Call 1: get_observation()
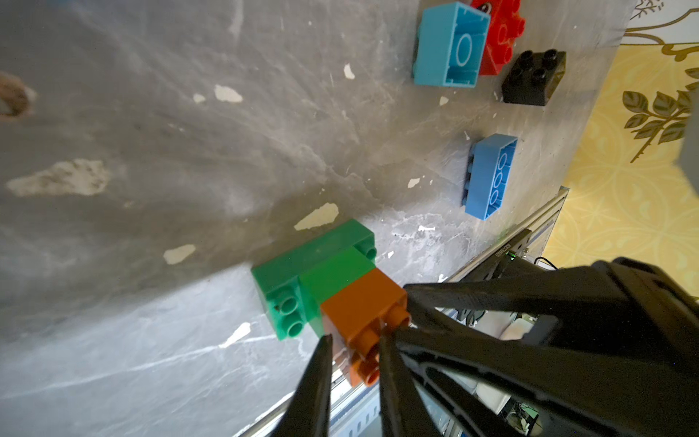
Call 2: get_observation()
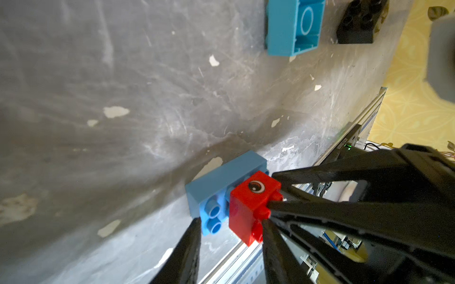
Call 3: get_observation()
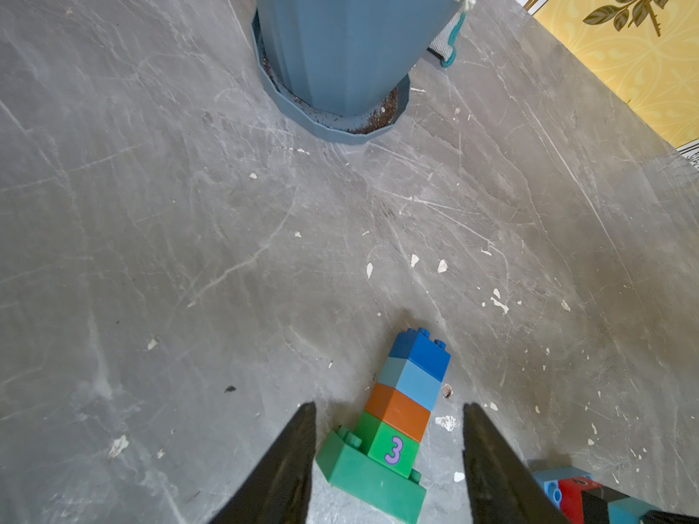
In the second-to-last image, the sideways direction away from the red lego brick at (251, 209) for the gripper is left.
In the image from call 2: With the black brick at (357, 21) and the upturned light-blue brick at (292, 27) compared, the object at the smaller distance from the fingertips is the upturned light-blue brick.
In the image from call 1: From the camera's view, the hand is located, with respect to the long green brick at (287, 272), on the right.
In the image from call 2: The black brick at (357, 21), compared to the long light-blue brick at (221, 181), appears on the right side in the image.
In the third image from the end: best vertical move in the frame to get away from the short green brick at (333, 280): down
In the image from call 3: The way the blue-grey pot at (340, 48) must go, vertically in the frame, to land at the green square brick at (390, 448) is down.
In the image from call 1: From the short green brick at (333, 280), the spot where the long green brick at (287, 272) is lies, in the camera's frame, 2.2 centimeters left, 0.2 centimeters up and 0.6 centimeters forward.
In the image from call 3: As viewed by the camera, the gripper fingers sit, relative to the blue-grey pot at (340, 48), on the right.
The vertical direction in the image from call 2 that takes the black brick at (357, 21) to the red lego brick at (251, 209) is down.
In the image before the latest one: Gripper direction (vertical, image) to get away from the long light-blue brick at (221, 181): down.
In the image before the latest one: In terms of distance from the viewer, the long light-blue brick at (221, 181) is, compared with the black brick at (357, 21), closer.
